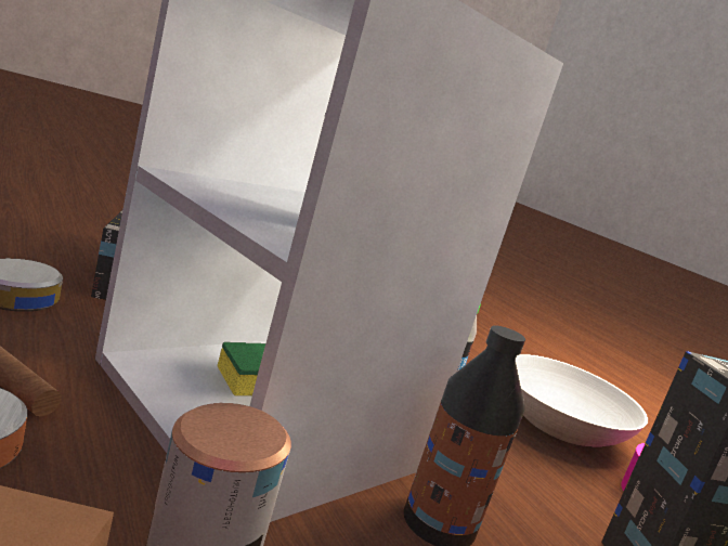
what depth is the can near 17,285 at
It's 27.1 inches away.
Please compare the bowl near 576,401 and the point at 202,345 and say which is nearer to the camera.
The point at 202,345 is closer.
What is the distance between the camera and the point at 710,367?
Maybe 18.7 inches.
Tell me if the point at 416,66 is farther away than the point at 426,428. Yes or no?
No.
